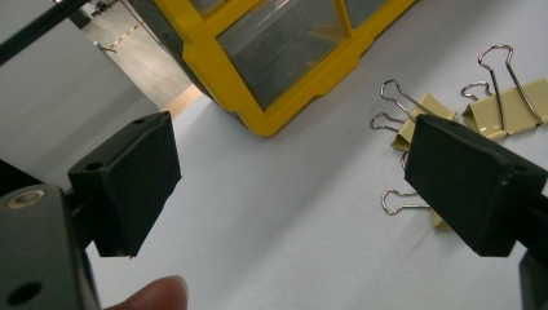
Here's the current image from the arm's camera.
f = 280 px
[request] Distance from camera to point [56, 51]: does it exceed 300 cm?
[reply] No
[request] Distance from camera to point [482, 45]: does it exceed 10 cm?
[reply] Yes
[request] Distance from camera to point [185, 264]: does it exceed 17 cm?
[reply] Yes
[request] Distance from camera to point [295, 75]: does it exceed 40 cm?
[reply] No
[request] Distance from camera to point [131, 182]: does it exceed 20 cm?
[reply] No
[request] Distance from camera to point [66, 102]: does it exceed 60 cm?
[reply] Yes
